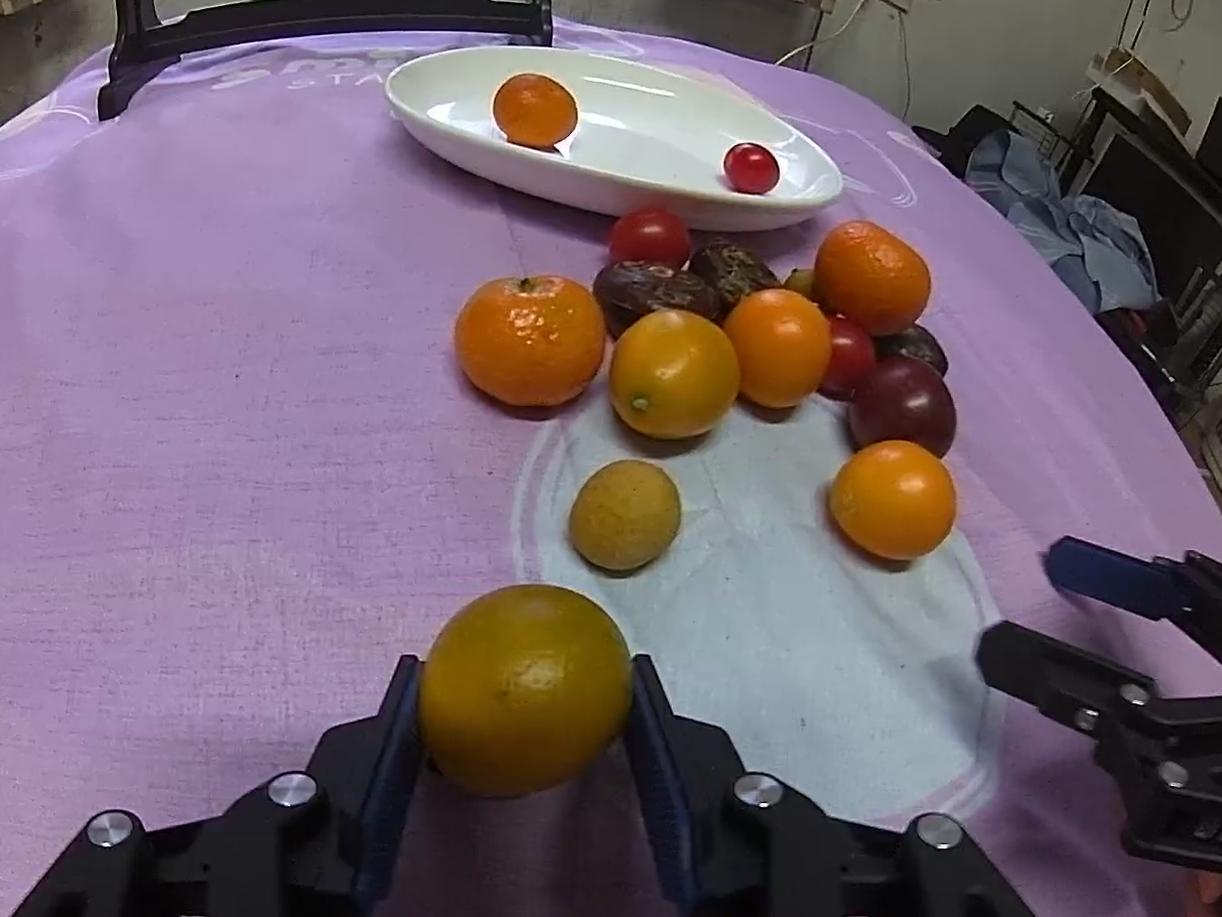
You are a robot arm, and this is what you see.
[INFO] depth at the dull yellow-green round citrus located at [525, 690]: 9.6 cm
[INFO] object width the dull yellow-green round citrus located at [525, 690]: 3.6 cm
